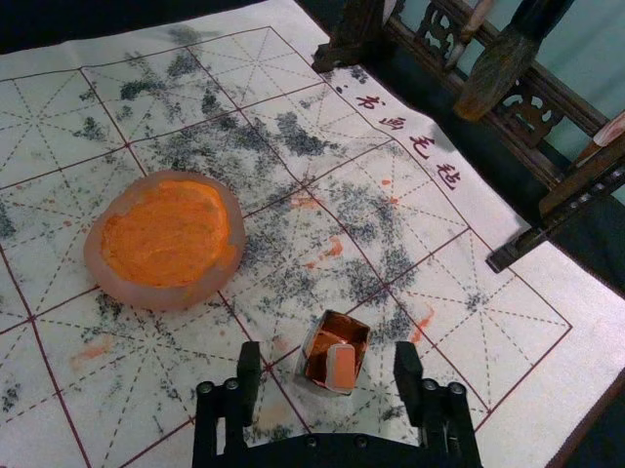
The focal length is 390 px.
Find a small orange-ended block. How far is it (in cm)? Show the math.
Position in the image: (342, 355)
Opposite edges: (340, 343), (340, 392)
Size in pixels = 392 - 343 = 49 px
Physical size: about 2.0 cm
Distance = focal length * physical size / size in pixels = 390 * 2.0 / 49 = 15.9 cm
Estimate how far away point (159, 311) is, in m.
0.235
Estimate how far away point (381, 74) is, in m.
0.400
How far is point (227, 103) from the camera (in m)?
0.339
